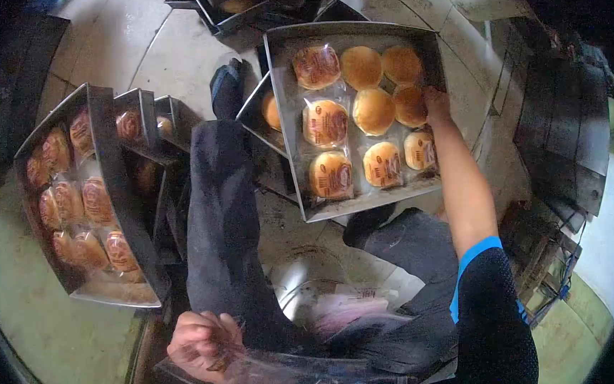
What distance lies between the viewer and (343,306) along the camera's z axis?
350mm

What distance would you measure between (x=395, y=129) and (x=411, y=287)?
2.606 feet

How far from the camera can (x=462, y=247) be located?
265 mm

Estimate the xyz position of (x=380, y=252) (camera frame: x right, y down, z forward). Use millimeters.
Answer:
(201, 166, 563)

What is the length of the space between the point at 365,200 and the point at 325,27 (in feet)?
1.365

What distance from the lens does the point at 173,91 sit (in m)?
0.498

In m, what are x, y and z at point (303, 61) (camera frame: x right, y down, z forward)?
(-0.007, -0.261, 0.384)

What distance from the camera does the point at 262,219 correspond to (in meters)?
0.674

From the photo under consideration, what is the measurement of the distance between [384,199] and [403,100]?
9.85 inches

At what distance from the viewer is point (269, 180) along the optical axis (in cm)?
63.8

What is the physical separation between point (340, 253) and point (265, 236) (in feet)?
0.920

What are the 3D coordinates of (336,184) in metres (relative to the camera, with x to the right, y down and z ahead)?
(0.065, -0.016, 0.480)

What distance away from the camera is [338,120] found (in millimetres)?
437

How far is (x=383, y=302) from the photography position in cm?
36.3

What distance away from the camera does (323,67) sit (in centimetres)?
39.2

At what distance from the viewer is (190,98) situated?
20.48 inches
